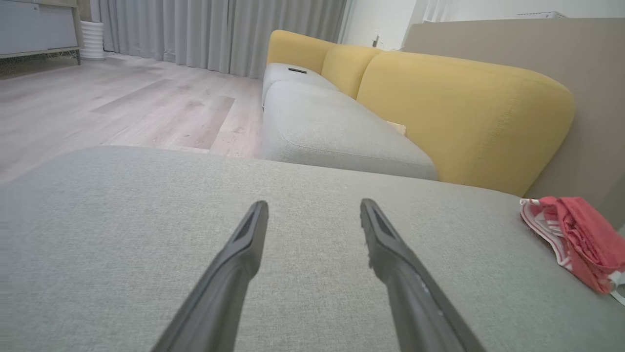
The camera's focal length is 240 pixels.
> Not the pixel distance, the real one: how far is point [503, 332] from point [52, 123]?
70.1 inches
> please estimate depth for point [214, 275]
2.7 inches
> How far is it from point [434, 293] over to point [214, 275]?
2.4 inches
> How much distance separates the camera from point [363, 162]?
28.0 inches
